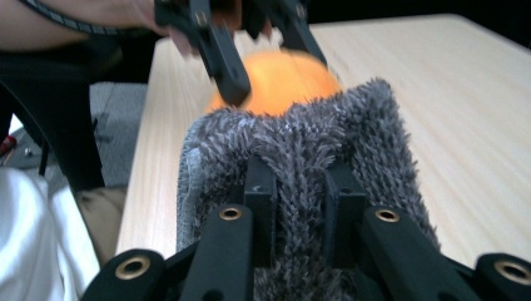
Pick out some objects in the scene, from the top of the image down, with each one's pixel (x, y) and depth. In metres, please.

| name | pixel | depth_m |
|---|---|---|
| black chair | [48, 92] | 0.367 |
| white cloth | [46, 251] | 0.257 |

